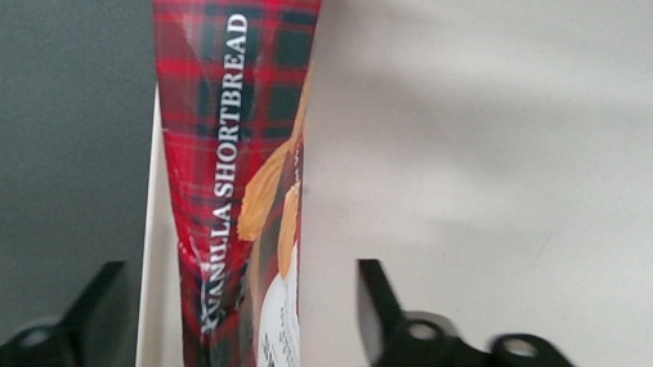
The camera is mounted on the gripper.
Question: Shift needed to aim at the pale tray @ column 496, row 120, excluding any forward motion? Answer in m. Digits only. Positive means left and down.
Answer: (-0.111, -0.039)

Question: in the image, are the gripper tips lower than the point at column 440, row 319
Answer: no

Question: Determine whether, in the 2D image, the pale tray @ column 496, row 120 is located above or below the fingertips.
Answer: above

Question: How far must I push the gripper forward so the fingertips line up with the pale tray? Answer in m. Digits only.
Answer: 0.065

